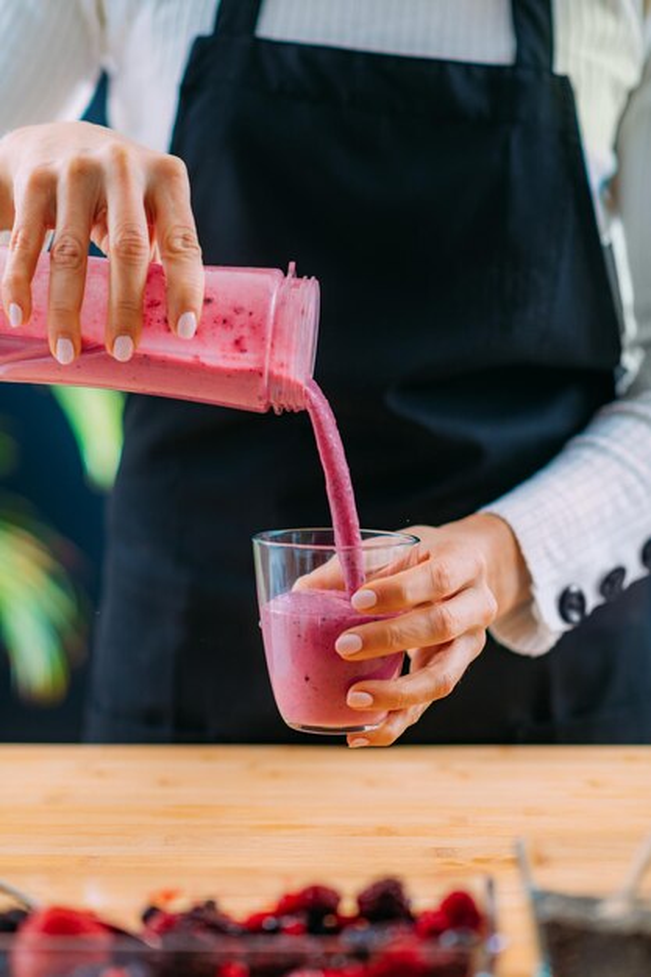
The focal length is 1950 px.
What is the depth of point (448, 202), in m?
1.161
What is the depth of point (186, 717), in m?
1.175
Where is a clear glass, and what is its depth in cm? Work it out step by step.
Location: (319, 626)
Edges: (314, 529), (323, 732)
Size in pixels = √((323 − 314)² + (732 − 529)²) = 203 px
Actual size ≈ 9.3 cm
Distance = focal length × actual size ÷ size in pixels = 1950 × 9.3 ÷ 203 = 89.3 cm
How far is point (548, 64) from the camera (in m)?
1.171
